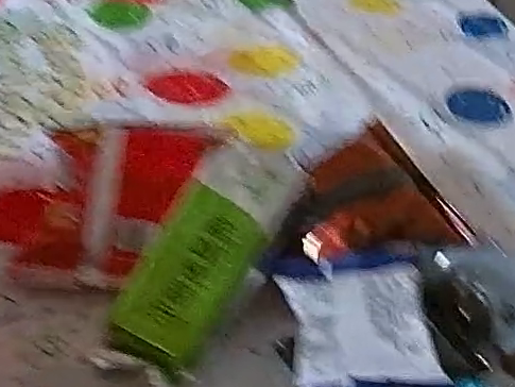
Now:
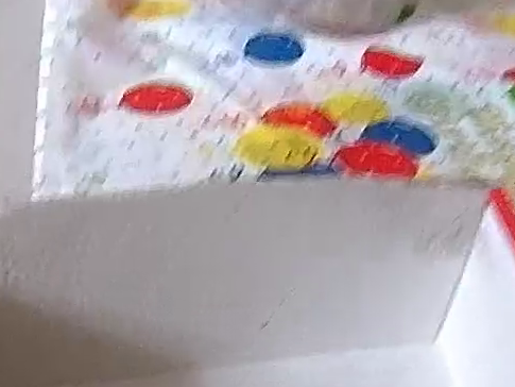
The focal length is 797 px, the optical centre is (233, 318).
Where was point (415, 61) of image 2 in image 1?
out of view
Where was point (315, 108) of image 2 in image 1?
out of view
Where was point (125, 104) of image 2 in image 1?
out of view
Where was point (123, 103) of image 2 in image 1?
out of view
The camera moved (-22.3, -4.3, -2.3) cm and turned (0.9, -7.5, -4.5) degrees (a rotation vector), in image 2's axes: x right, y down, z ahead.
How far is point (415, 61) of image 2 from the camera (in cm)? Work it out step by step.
Same point in image 1: out of view, so can't triangulate
Estimated depth: about 58.4 cm
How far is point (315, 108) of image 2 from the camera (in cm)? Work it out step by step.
Same point in image 1: out of view, so can't triangulate
Estimated depth: about 53.4 cm
